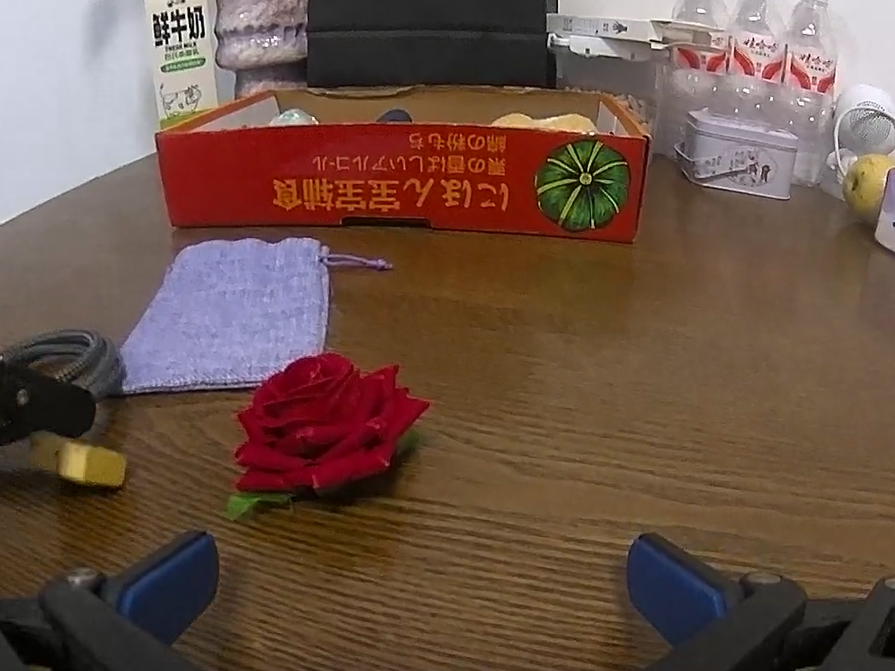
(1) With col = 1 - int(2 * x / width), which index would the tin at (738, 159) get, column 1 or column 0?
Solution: column 0
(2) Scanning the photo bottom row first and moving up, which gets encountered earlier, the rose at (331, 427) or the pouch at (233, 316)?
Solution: the rose
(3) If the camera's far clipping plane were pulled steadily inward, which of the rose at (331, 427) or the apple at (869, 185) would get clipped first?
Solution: the apple
